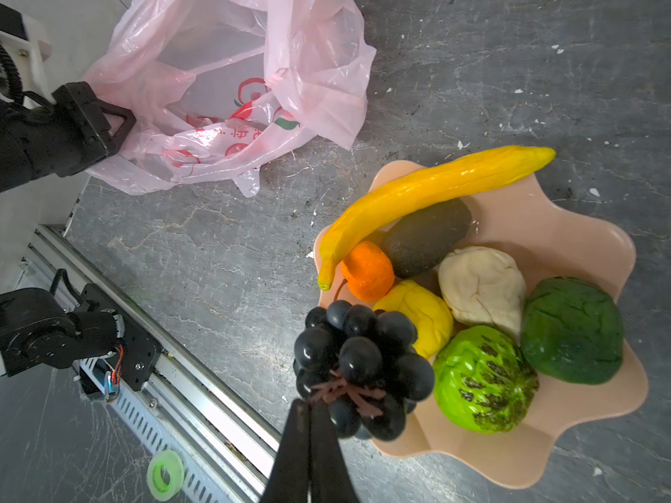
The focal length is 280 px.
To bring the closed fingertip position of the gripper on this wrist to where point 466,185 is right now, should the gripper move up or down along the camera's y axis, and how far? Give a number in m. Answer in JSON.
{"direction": "up", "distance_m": 0.101}

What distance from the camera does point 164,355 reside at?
0.390 metres

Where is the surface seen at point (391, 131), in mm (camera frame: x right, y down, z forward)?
(66, -138, 353)

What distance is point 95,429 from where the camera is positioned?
0.394m

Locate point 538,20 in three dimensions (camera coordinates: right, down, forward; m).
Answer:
(0.219, -0.236, 0.329)

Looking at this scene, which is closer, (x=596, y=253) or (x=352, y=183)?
(x=596, y=253)

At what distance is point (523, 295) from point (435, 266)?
7.2 centimetres

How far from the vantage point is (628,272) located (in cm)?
21.9

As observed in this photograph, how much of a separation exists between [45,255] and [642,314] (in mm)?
862

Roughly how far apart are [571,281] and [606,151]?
15.9 centimetres

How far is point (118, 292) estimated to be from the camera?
43.6 cm

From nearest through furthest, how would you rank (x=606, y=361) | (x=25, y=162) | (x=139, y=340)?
(x=606, y=361) → (x=25, y=162) → (x=139, y=340)

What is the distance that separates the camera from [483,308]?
240 millimetres

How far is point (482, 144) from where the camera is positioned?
1.059ft

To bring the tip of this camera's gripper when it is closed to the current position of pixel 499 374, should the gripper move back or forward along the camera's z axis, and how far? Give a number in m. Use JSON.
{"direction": "forward", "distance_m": 0.117}

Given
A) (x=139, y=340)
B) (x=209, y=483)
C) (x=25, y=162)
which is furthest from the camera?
(x=139, y=340)

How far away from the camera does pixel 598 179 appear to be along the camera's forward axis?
291mm

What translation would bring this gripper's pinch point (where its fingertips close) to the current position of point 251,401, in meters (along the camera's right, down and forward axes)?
(-0.096, 0.124, 0.249)

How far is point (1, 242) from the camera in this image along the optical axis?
0.486 m

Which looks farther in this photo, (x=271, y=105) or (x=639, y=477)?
(x=271, y=105)

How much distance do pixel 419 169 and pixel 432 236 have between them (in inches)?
2.44

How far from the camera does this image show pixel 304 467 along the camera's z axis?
0.212 feet

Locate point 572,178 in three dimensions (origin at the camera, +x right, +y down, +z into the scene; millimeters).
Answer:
(229, -66, 296)

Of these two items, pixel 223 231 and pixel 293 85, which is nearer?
pixel 293 85

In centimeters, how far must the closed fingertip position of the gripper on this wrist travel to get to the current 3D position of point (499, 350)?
18.0

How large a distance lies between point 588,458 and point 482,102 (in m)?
0.332

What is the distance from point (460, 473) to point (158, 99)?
54.4 cm
